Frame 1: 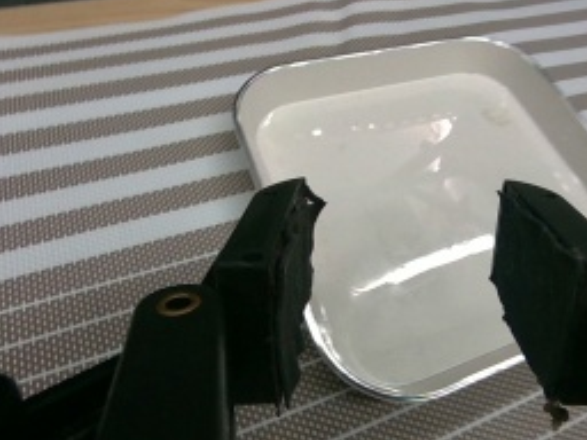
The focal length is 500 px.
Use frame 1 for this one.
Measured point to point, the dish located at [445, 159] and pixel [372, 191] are 40 mm apart.
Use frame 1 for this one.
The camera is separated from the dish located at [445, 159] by 217 mm.
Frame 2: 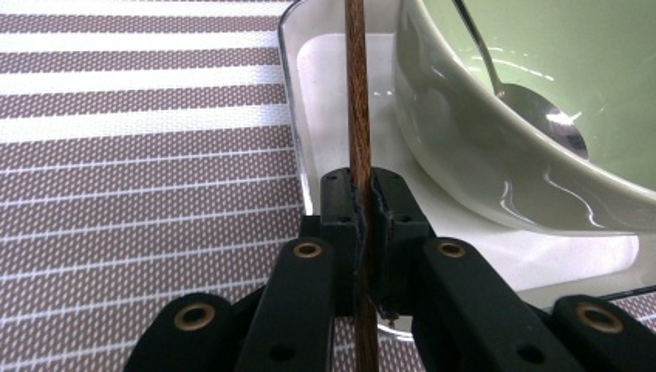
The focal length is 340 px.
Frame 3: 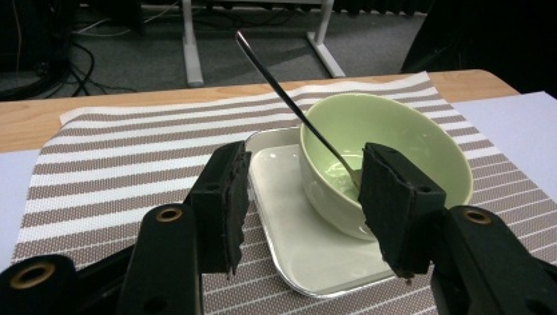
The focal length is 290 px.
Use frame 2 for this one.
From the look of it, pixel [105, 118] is 129 mm from the camera.
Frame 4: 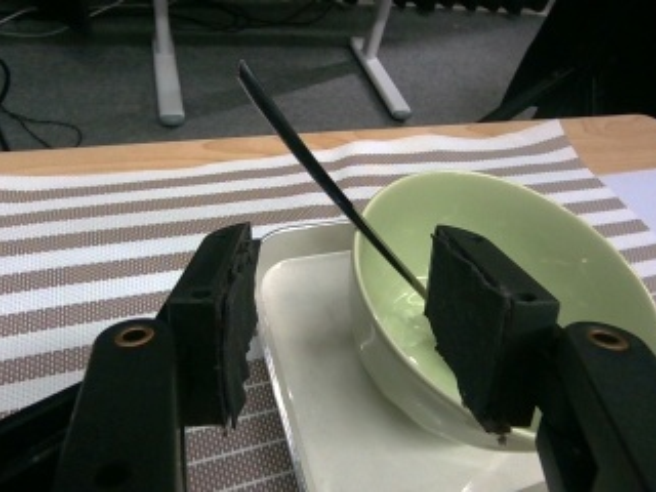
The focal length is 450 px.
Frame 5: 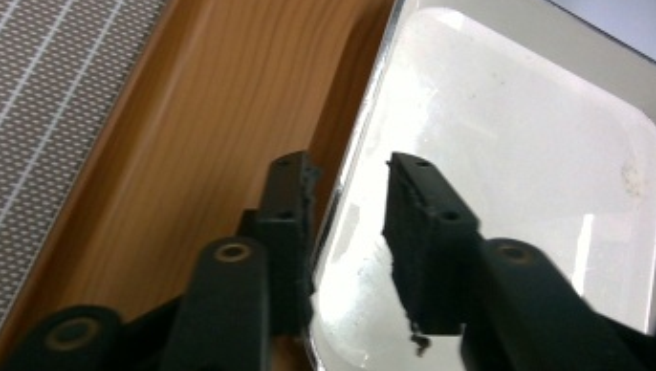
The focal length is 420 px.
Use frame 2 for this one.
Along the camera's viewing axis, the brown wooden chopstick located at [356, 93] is 113 mm out.
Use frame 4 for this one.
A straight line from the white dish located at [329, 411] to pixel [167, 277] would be 102 mm long.
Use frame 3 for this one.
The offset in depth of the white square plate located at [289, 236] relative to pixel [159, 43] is -1291 mm.
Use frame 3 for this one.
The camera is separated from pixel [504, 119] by 374 mm.
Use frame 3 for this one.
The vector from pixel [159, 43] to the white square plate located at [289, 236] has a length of 1583 mm.
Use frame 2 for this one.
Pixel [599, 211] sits 77 mm from the camera.
